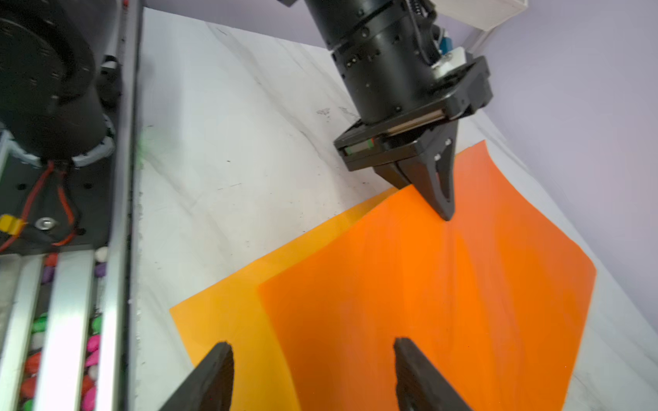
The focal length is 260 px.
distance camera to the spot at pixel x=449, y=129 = 0.199 m
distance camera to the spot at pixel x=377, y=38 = 0.161 m
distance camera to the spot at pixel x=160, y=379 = 0.172 m
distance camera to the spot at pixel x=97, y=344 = 0.168 m
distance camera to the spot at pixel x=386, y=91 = 0.173 m
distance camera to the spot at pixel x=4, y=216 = 0.165 m
